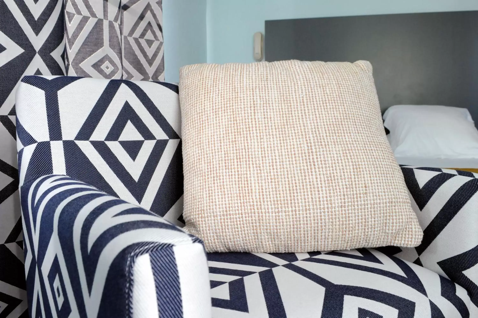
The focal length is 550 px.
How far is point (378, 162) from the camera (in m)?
1.046
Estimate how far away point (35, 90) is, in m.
1.032
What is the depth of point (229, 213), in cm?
100.4
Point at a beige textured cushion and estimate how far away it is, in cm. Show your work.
Location: (290, 158)
Endpoints: (181, 110), (416, 217)
Size in the image = √((416 - 181)² + (217 - 110)²) = 258 px
Actual size ≈ 49.0 cm
Distance from the camera = focal length · actual size / size in the image = 550 · 49.0 / 258 = 104.5 cm
